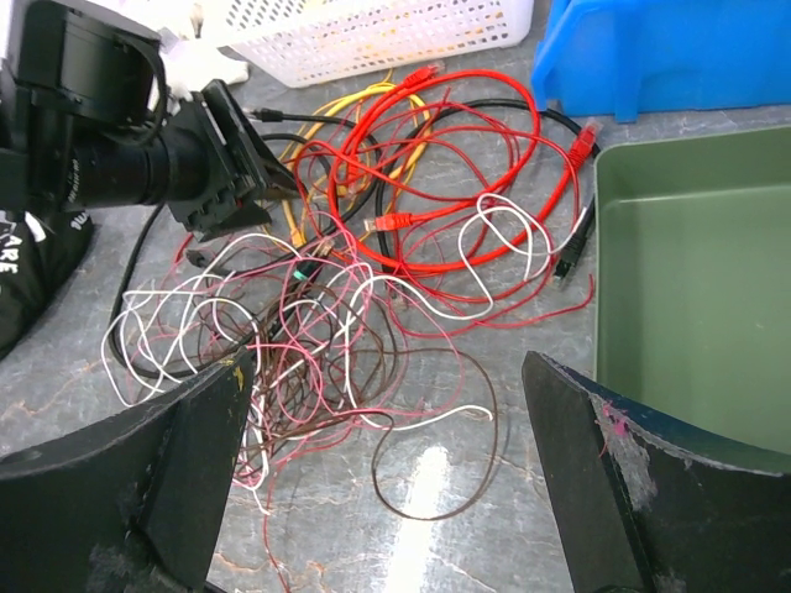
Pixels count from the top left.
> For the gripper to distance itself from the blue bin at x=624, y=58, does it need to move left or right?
left
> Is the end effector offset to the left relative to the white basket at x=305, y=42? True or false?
false
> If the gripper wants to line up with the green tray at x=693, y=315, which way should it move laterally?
right
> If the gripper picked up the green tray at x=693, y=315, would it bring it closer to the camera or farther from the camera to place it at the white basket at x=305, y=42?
farther
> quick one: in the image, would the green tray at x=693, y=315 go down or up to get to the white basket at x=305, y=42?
up
